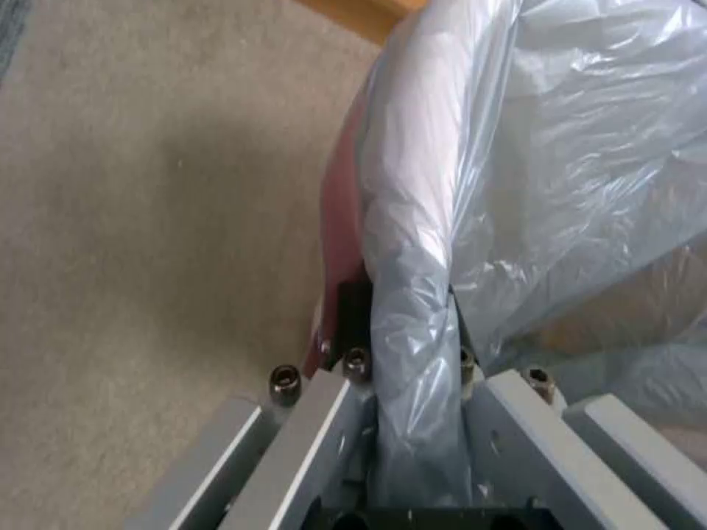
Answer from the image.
How far away does point (x=51, y=397) sit from the point where this was shot? Answer in a sentence. It's about 0.29 metres away.
how far away is point (x=190, y=297) from the camera in this shot
Answer in a sentence. The camera is 0.33 metres from point (x=190, y=297).
how far away is point (x=79, y=83) from the camera in this shot
Answer in a sentence. The camera is 0.32 metres from point (x=79, y=83).
What's the z-distance of point (x=333, y=58) from the camera? Tell me briefly. Maybe 0.41 metres.
